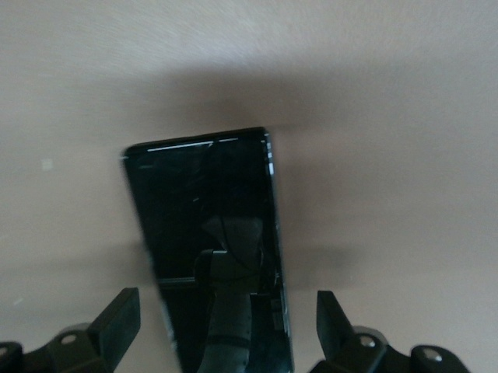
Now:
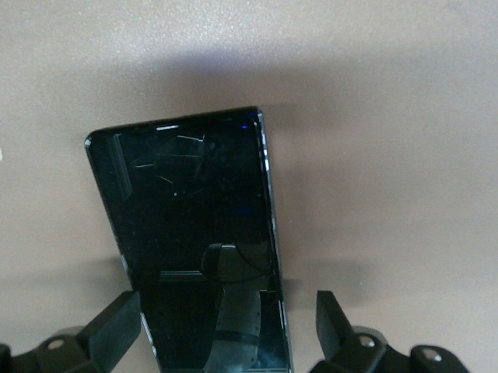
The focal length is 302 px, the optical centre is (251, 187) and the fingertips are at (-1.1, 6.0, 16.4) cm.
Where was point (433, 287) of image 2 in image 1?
[421, 270]
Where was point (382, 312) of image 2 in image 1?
[372, 294]
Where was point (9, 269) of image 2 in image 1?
[40, 254]
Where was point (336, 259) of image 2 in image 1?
[328, 246]
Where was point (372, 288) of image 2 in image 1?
[363, 272]
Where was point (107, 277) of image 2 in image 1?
[128, 260]
